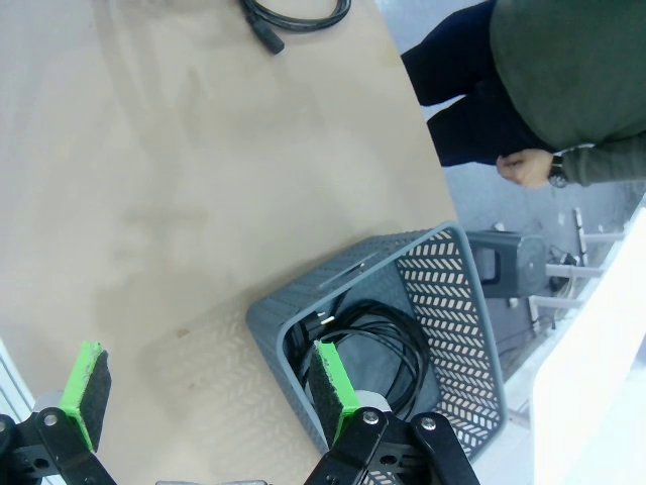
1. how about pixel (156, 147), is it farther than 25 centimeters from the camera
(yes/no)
Yes
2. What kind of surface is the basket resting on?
It is resting on a flat, light beige surface with some faint marks.
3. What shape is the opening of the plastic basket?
The opening is a rectangle with rounded corners.
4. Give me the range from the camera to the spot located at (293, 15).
In this image, the depth of the spot located at (293, 15) is roughly 39.1 centimeters.
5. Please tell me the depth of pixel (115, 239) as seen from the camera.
From the lens, pixel (115, 239) is about 37.9 centimeters away.
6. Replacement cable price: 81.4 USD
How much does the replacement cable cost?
81.4 USD
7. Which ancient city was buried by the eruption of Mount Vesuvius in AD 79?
Pompeii
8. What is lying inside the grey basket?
A coiled black cable is lying inside the grey basket.
